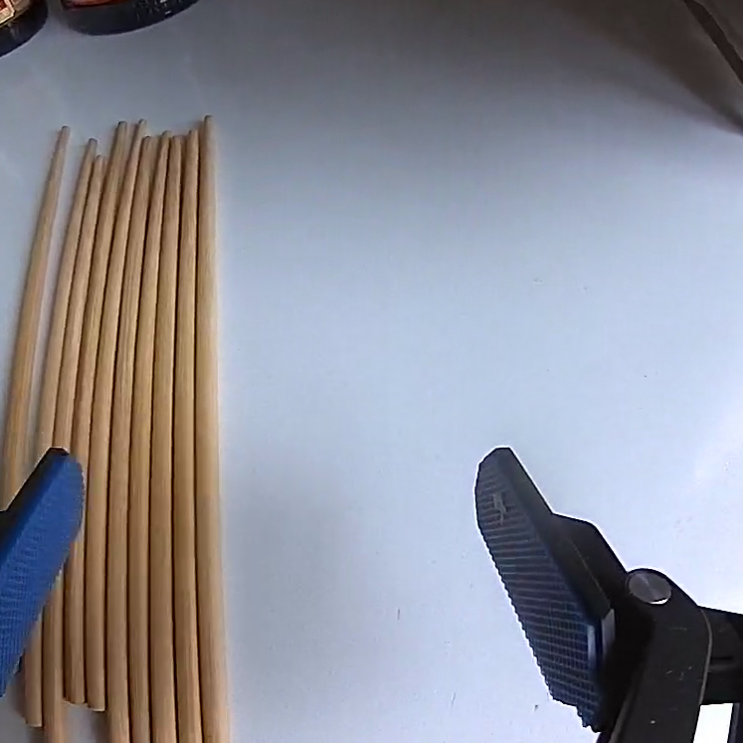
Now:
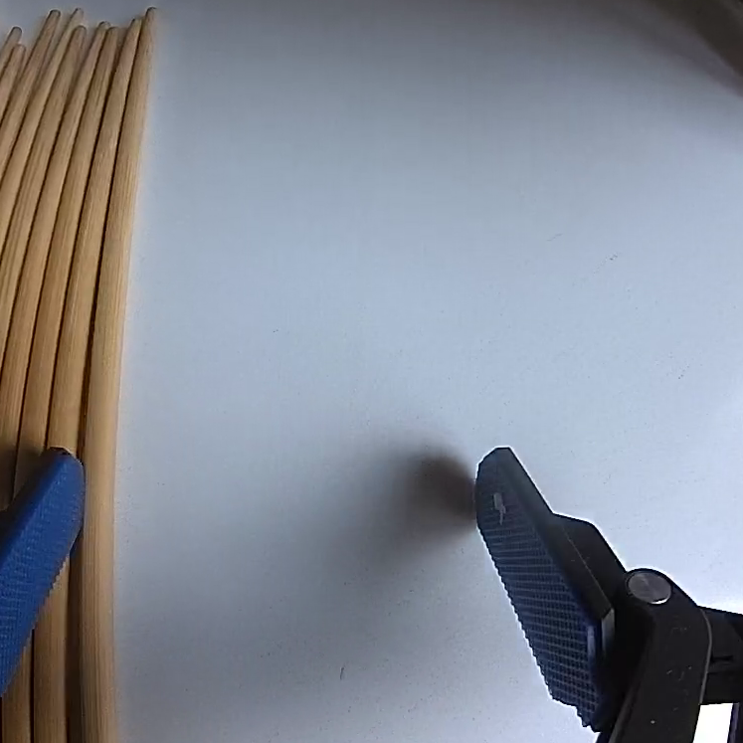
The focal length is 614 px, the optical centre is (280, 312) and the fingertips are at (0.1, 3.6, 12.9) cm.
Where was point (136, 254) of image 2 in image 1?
[220, 327]
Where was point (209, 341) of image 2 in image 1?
[285, 391]
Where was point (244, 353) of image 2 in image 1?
[311, 397]
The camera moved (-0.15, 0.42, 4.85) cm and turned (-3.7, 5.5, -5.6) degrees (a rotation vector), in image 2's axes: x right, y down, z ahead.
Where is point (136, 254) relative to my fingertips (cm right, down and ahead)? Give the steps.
Same point in image 1: (220, 327)
Lens distortion: too large to triangulate
Estimated depth ≈ 15.3 cm
Right of the camera = (x - centre x) · depth / focal length = (136 - 280) · 15.3 / 614 = -3.6 cm
Down from the camera = (y - centre y) · depth / focal length = (254 - 312) · 15.3 / 614 = -1.4 cm
From the fingertips = (right, down, depth) - fingertips = (-3.6, -1.4, 15.3) - (0.1, 3.6, 12.9) = (-3.7, -5.0, 2.4) cm
Between the fingers? no
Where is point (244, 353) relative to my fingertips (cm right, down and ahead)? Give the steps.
Same point in image 1: (311, 397)
Lens distortion: small
With the camera's turn undone = (311, 397) rotated by (3.7, -5.5, 5.6) degrees = (246, 357)
Disparity in y = 357 - 353 = 4 px, too small to triangulate
Estimated depth ≈ 13.8 cm
Right of the camera = (x - centre x) · depth / focal length = (244 - 280) · 13.8 / 614 = -0.8 cm
Down from the camera = (y - centre y) · depth / focal length = (353 - 312) · 13.8 / 614 = 0.9 cm
From the fingertips = (right, down, depth) - fingertips = (-0.8, 0.9, 13.8) - (0.1, 3.6, 12.9) = (-0.9, -2.7, 0.9) cm
Between the fingers? no
